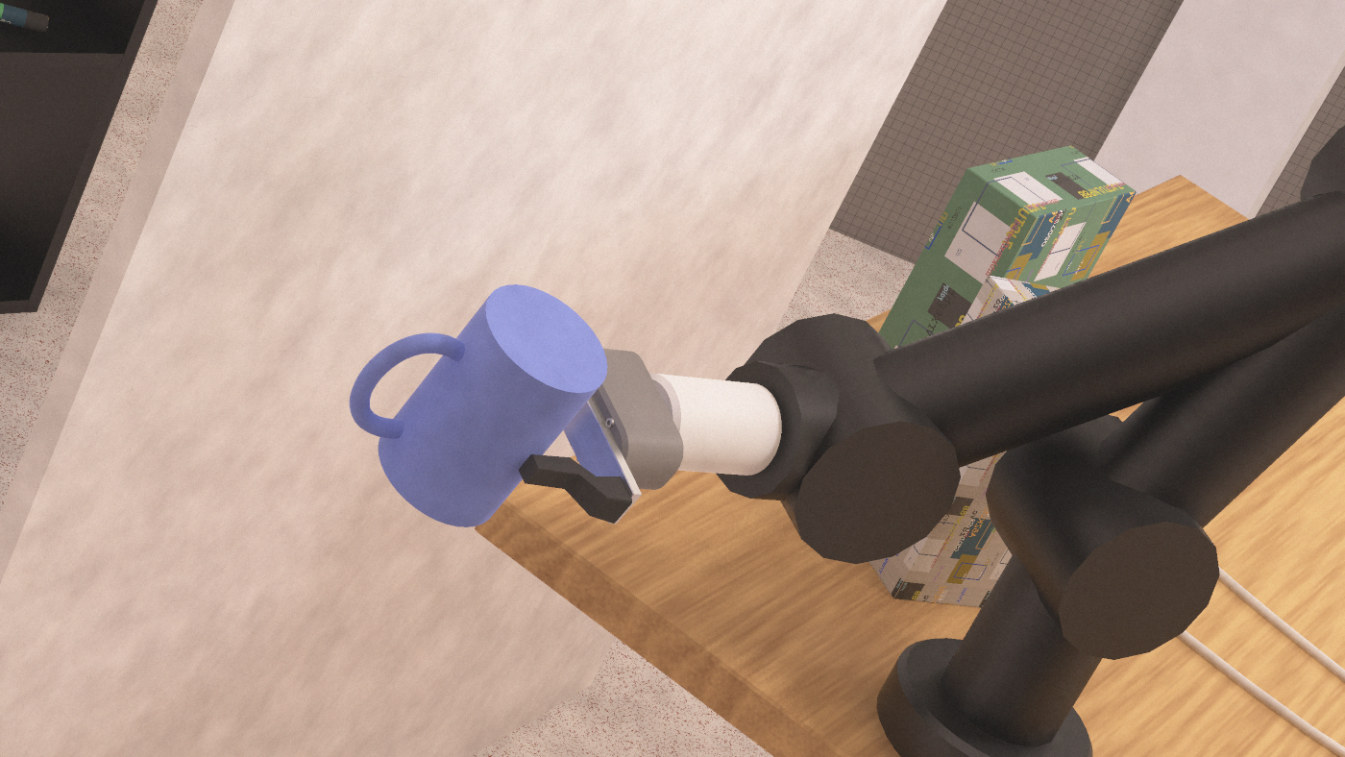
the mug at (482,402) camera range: 1.48 metres
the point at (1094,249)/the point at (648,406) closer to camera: the point at (648,406)
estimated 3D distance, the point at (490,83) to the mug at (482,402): 0.70 metres
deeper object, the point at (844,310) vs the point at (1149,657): the point at (844,310)
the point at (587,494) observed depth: 1.51 metres
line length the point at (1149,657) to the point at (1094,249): 0.30 metres
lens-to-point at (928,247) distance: 2.02 metres
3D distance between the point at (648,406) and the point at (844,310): 2.76 metres
